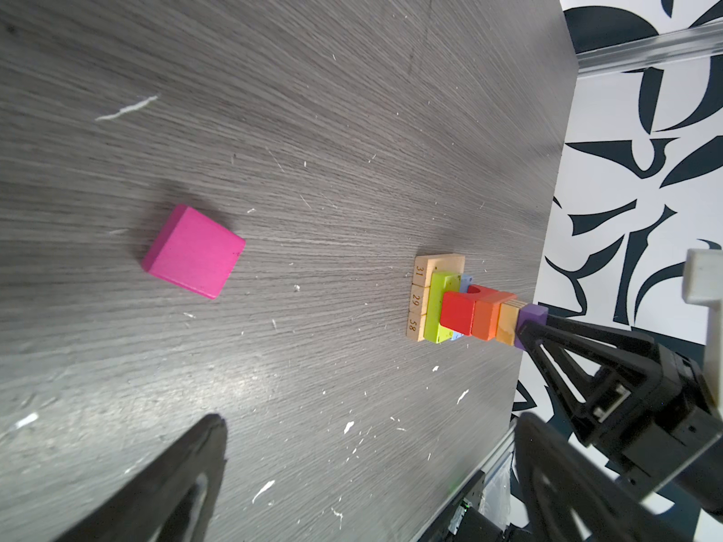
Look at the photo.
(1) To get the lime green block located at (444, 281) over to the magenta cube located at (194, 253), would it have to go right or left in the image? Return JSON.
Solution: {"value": "left"}
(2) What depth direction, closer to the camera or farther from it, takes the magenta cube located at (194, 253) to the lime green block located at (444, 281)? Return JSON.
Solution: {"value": "farther"}
